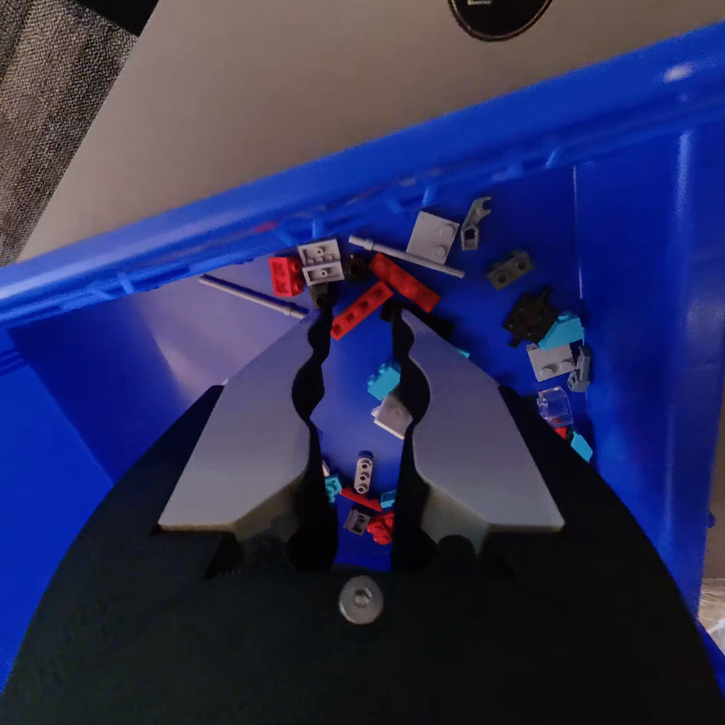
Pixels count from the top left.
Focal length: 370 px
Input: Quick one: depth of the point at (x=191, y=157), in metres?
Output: 0.139m
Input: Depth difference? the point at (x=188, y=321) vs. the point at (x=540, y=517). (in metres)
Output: 0.103m
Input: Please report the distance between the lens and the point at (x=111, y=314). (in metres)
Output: 0.170m
